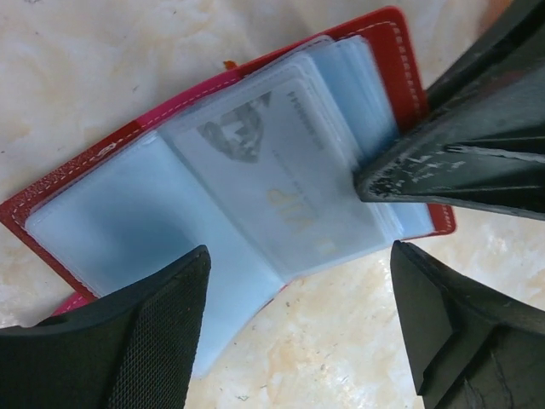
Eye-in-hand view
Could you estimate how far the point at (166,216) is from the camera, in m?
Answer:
about 0.148 metres
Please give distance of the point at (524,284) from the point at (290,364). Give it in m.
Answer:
about 0.199 metres
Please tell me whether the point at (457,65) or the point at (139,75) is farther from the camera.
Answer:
the point at (139,75)
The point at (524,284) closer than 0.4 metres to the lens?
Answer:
yes
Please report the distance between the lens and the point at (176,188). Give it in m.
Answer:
about 0.146 metres
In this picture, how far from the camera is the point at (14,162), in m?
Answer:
about 0.140 metres
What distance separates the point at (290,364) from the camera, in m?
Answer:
about 0.201 metres
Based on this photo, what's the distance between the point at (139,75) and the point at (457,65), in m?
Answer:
about 0.119 metres
